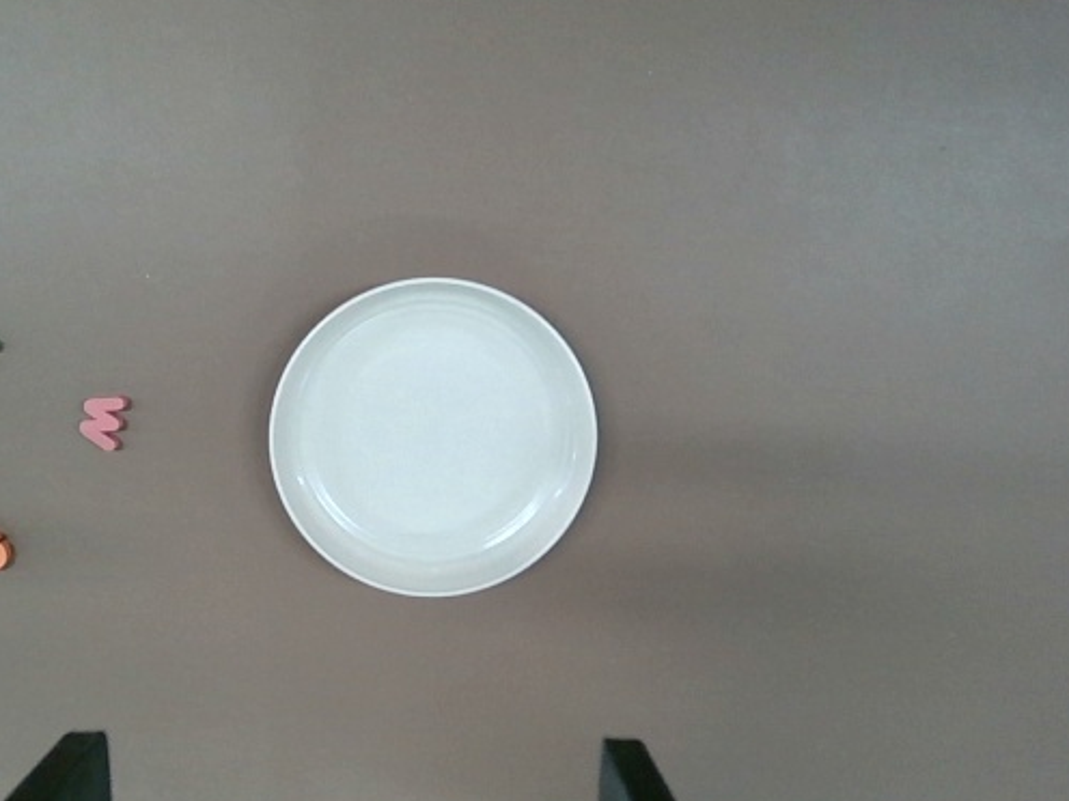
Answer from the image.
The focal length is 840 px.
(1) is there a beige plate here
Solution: Yep.
